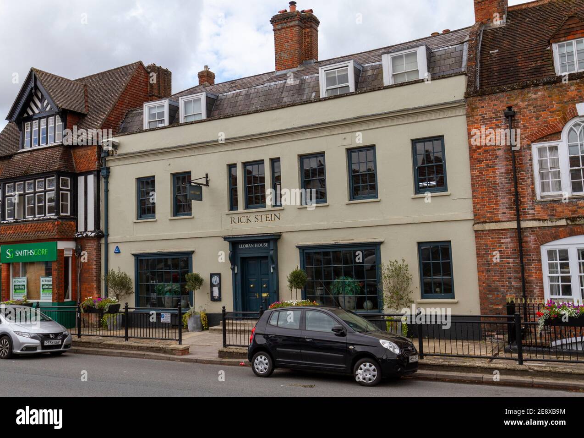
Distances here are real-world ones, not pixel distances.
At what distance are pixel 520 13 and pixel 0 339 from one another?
65.1ft

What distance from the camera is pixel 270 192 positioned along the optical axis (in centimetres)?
1861

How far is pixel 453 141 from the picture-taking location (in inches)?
616

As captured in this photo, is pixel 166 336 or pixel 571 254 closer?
pixel 571 254

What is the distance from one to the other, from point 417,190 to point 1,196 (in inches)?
720

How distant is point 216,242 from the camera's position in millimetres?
19354

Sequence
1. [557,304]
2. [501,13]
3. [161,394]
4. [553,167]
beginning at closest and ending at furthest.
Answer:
1. [161,394]
2. [557,304]
3. [553,167]
4. [501,13]

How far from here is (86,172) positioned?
22075mm

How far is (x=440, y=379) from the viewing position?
11187 mm

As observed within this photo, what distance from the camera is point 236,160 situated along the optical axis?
1928 cm

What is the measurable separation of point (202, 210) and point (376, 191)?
6716 millimetres

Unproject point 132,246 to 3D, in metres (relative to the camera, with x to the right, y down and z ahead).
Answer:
(-6.39, 1.09, 21.13)

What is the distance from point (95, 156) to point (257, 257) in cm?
848

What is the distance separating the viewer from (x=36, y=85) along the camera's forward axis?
75.7 feet

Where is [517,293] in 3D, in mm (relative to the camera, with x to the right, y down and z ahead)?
(6133, 2034, 14388)

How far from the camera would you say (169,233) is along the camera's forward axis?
20349mm

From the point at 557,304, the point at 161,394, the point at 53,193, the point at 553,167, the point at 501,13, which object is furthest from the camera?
the point at 53,193

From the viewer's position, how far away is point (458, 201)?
50.8ft

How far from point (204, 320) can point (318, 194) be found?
6191mm

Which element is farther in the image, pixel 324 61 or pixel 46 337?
pixel 324 61

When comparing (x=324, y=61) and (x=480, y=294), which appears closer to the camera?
(x=480, y=294)

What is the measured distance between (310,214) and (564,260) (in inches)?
304

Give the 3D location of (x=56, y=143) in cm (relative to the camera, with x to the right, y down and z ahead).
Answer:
(-1004, -323, 2254)
